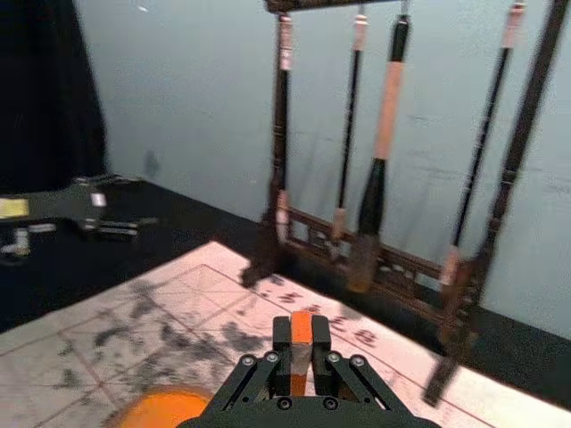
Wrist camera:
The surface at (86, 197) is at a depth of 381 mm.
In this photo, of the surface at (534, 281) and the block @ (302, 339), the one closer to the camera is the block @ (302, 339).
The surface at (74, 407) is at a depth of 298 mm.
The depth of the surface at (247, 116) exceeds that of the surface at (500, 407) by 297 mm.
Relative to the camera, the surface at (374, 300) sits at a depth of 443 mm.
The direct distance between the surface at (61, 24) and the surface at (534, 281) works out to 1050 mm.
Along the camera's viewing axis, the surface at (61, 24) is 818 mm out.
